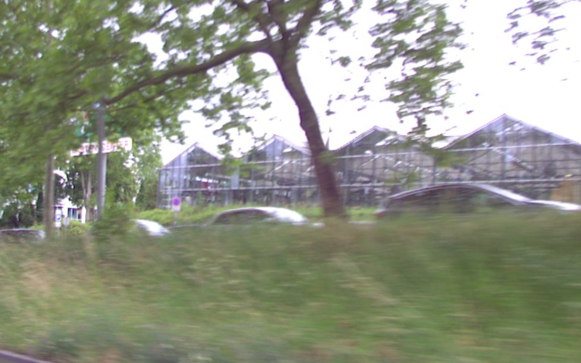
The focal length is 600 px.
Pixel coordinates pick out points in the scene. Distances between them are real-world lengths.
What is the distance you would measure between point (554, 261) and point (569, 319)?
3.68 feet

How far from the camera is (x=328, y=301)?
325 inches

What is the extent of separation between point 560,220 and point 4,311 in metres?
8.74

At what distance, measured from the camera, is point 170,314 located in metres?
8.90

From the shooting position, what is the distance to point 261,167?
16.1 metres

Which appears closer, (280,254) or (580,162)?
(280,254)

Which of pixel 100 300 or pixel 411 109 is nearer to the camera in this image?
pixel 100 300

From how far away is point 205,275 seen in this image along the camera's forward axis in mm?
10124

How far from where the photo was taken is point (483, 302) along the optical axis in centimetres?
715

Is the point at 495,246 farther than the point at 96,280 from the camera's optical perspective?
No

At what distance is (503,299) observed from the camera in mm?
7092

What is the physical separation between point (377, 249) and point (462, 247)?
3.84ft

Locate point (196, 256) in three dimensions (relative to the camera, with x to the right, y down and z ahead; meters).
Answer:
(-1.73, 1.33, 10.83)

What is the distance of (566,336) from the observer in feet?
19.5

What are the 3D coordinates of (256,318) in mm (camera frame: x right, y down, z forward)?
(-473, 1850, 8174)

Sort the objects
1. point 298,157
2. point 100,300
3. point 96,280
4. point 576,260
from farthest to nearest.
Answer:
1. point 298,157
2. point 96,280
3. point 100,300
4. point 576,260

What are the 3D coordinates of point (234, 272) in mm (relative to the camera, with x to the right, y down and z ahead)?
(-879, 1365, 9189)

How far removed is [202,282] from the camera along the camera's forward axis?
9.37m

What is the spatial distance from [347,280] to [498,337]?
2.30 meters

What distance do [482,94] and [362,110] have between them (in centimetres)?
254

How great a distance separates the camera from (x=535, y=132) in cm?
2742

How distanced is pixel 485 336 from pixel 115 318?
15.0ft

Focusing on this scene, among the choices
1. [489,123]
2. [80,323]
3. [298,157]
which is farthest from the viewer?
[298,157]
